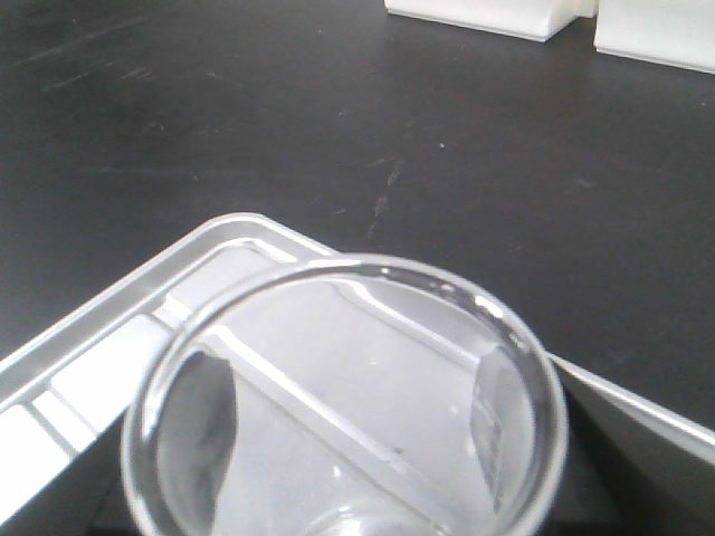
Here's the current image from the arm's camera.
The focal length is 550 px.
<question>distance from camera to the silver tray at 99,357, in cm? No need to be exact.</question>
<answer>The depth is 19cm.</answer>
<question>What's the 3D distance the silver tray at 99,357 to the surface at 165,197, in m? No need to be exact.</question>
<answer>Best guess: 0.11m.</answer>
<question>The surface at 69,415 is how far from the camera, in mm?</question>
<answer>Depth: 171mm.</answer>
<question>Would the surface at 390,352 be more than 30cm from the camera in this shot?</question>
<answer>No</answer>
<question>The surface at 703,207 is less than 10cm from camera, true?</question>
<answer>No</answer>
